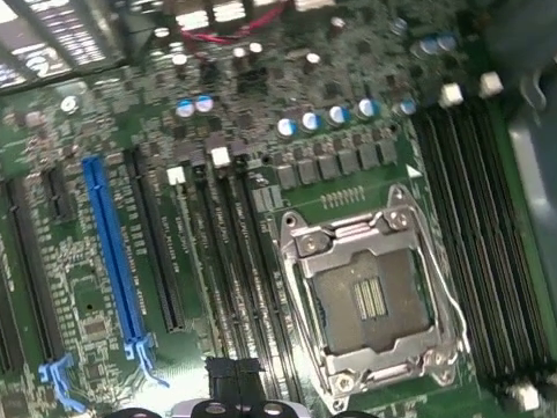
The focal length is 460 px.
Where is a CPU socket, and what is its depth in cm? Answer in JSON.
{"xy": [378, 317], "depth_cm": 22.4}
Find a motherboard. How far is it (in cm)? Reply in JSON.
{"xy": [294, 198], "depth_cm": 22.7}
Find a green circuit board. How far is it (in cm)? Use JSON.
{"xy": [103, 115], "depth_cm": 22.7}
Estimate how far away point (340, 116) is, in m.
0.221
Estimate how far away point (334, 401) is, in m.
0.224
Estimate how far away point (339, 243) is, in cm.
21.9
